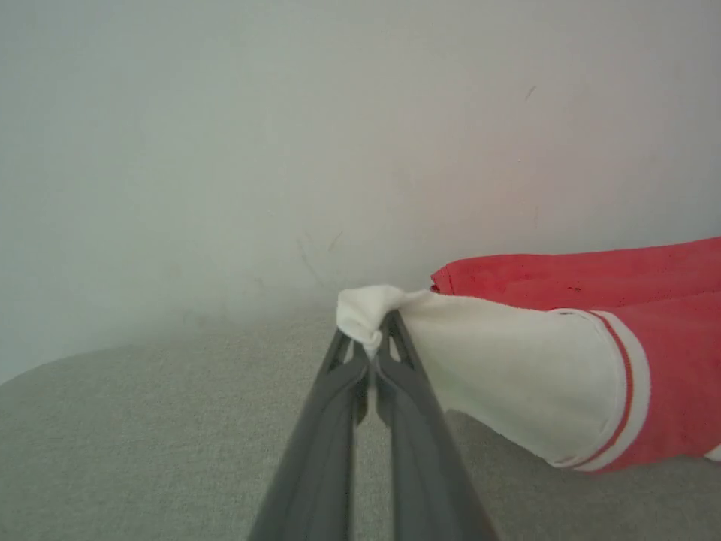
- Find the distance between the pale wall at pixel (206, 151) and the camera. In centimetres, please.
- Approx. 35.8 centimetres.
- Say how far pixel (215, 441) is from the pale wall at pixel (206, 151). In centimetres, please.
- Approx. 26.1 centimetres.
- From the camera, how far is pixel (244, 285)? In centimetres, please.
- Approx. 44.4 centimetres.
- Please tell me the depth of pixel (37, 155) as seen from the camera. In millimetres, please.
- Approx. 354 millimetres.
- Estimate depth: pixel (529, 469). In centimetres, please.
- Approx. 17.3 centimetres.
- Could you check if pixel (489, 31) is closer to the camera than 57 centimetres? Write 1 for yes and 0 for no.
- 1
